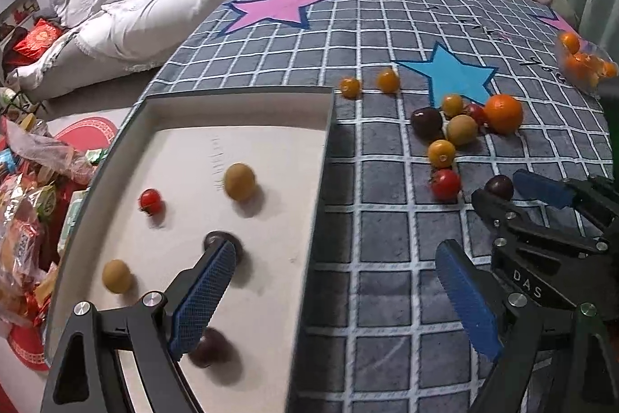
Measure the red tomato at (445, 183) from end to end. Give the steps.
True size ≈ 2.3 cm
Edges: (445, 168), (445, 201)
Size in the image = 201 − 168 = 33 px
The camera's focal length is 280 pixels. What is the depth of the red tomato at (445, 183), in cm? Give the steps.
Depth = focal length × true size / size in the image = 280 × 2.3 / 33 = 19.5 cm
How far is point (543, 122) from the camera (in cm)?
23.3
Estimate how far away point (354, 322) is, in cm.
15.0
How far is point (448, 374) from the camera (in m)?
0.12
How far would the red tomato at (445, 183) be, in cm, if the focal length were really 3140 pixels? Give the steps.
Depth = focal length × true size / size in the image = 3140 × 2.3 / 33 = 218.8 cm
